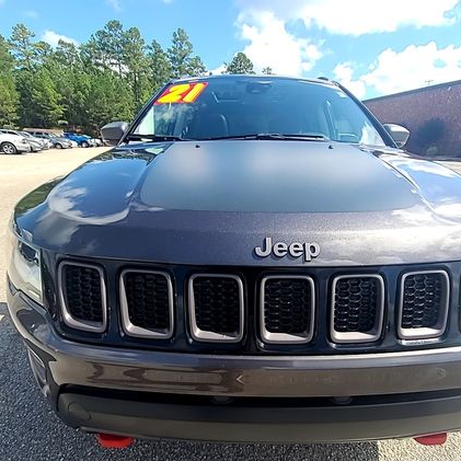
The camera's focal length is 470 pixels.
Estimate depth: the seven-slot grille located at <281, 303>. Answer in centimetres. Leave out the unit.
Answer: 142.3
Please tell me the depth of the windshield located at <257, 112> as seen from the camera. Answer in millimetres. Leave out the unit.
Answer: 2884
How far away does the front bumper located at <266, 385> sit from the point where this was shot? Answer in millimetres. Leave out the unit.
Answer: 1425
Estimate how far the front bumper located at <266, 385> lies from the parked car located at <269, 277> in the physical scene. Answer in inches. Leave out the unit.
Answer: 13.0
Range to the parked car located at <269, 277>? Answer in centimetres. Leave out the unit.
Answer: 138.7
